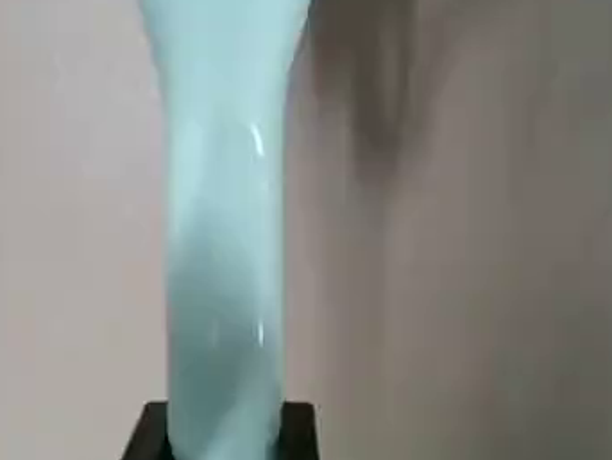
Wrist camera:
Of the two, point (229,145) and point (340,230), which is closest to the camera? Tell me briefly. Point (229,145) sits closer.
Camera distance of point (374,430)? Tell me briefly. Its depth is about 321 millimeters.
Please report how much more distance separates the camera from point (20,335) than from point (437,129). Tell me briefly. By about 65 millimeters.
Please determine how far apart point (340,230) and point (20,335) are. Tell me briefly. Looks like 152 millimeters.
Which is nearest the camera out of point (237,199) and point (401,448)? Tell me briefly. Point (237,199), by the look of it.
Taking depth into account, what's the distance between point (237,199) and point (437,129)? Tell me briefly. About 125 millimeters, straight-line.
